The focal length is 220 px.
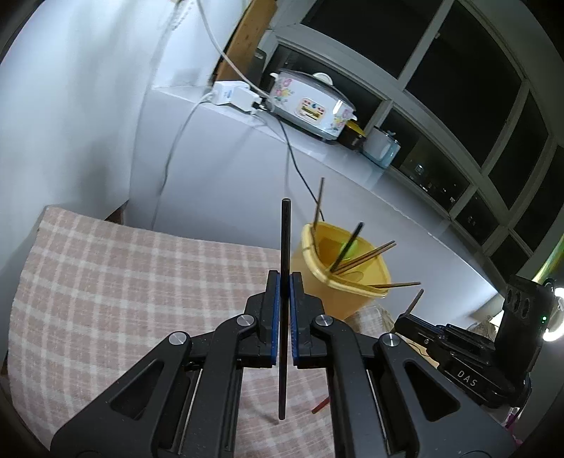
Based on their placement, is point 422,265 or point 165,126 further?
point 422,265

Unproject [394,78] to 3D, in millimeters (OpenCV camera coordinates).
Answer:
(588, -762, 838)

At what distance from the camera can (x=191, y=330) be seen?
0.782 ft

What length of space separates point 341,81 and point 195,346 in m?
1.219

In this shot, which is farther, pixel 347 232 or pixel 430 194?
pixel 430 194

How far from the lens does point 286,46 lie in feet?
2.785

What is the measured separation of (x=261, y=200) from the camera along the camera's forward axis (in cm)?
47.0

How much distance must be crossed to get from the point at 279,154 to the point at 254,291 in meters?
0.258

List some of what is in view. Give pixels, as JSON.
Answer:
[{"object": "black chopstick", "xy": [284, 240]}]

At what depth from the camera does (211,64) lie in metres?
0.516

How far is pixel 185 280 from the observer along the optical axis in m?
0.291

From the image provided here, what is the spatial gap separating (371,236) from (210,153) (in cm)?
40.5

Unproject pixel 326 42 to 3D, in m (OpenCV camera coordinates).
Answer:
(0.217, -0.901, 0.784)

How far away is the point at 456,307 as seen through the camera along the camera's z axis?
62.4cm

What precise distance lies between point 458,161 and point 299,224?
50.76 inches

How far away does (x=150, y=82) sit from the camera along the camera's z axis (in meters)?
0.329

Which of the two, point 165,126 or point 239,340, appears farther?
point 165,126

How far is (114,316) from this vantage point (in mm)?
191
